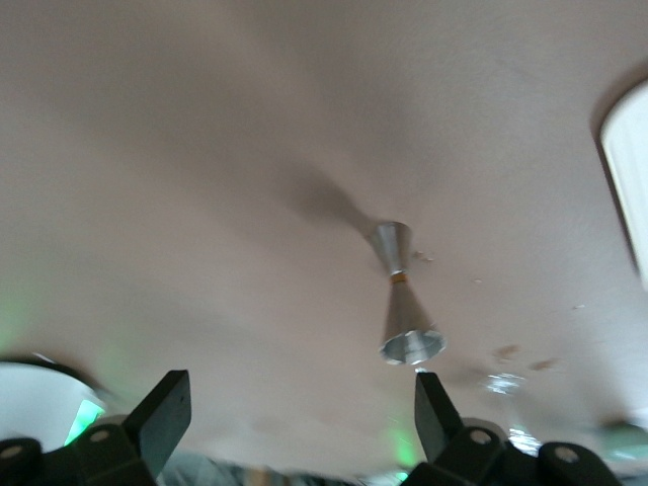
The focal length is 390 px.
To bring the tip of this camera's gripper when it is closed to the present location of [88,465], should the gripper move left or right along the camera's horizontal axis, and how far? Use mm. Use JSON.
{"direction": "left", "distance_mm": 47}

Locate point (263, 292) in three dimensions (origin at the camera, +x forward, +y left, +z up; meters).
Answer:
(0.416, 0.067, -0.047)

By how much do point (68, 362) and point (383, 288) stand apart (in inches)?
16.73

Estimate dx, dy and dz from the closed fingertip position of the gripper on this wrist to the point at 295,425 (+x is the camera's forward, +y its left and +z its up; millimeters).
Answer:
(608, 53, -290)

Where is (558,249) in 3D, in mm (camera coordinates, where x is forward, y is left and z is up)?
(393, -233, -2)

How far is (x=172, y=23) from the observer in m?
0.215

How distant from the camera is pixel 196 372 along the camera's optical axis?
0.556 metres

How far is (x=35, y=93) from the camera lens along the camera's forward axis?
23.9 cm

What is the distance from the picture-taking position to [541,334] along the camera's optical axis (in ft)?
1.761

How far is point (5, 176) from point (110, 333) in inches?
9.25

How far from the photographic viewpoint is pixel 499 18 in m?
0.224

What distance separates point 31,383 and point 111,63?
0.449 meters

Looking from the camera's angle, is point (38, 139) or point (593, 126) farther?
point (593, 126)

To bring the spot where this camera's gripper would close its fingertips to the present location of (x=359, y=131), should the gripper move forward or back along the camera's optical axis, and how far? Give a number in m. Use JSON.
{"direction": "forward", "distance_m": 0.111}

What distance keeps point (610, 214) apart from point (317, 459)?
90.8 cm

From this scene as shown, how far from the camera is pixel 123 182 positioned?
29.5 centimetres

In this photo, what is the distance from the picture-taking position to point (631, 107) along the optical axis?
270 mm

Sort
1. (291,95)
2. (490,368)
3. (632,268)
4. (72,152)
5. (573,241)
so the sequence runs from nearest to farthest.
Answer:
(291,95) → (72,152) → (573,241) → (632,268) → (490,368)

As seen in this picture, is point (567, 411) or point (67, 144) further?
point (567, 411)

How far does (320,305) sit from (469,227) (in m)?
0.183

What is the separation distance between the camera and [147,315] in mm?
437

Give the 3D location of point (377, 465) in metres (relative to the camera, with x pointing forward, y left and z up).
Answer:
(1.100, -0.141, -0.615)

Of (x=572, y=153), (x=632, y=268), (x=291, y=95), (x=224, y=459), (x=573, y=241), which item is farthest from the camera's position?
(x=224, y=459)

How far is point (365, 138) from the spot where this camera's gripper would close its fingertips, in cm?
18.6

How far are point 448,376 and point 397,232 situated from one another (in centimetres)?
37.2

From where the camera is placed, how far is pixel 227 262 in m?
0.376
